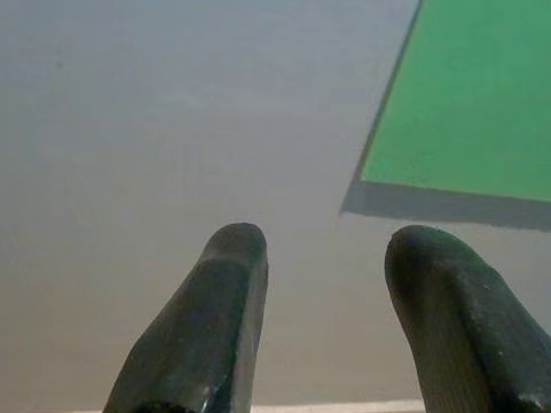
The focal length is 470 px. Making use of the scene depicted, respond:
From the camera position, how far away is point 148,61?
0.38 meters

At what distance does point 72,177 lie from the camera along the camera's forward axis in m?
0.44

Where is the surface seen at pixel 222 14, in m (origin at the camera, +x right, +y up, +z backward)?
(-0.041, 0.150, -0.365)

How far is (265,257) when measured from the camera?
9.4 cm

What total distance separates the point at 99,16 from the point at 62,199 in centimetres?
18.0

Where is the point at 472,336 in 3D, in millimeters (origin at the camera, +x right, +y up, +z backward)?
(27, -18, -62)

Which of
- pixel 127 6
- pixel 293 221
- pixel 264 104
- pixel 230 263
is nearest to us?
pixel 230 263

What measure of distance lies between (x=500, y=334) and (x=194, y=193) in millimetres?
421

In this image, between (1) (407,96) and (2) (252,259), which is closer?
(2) (252,259)

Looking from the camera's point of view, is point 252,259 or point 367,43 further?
point 367,43

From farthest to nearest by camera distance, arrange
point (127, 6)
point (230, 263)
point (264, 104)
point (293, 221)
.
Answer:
point (293, 221), point (264, 104), point (127, 6), point (230, 263)

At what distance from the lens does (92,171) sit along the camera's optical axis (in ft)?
1.43

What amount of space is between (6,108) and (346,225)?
339 millimetres

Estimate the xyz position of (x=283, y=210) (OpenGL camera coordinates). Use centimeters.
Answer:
(0.9, -0.4, -49.2)

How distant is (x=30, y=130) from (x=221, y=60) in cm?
17.4

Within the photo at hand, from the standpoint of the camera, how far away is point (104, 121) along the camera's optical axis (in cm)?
40.8

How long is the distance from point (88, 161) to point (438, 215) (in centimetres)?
37.0

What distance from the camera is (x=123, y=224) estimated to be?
477 mm

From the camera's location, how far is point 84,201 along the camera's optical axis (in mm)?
455

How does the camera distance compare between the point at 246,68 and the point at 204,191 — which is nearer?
the point at 246,68

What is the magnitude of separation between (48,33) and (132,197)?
0.531ft

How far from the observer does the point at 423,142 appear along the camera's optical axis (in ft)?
1.51

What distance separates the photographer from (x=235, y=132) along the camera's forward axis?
432mm
